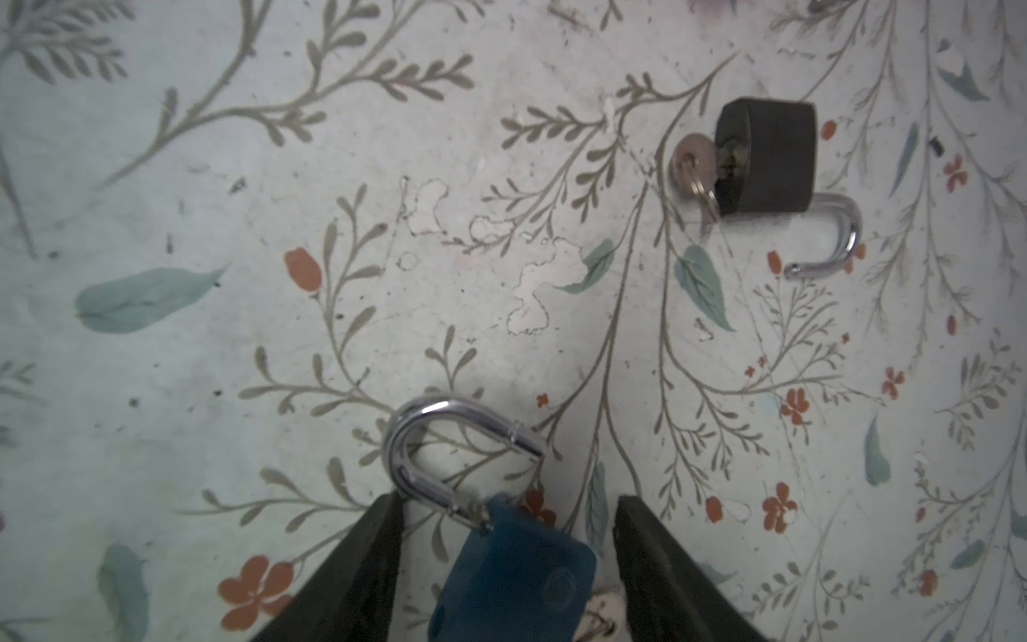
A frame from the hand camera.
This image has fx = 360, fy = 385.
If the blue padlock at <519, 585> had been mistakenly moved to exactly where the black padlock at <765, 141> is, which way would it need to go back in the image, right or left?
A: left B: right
A
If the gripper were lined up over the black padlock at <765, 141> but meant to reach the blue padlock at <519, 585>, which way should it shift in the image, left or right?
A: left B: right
A
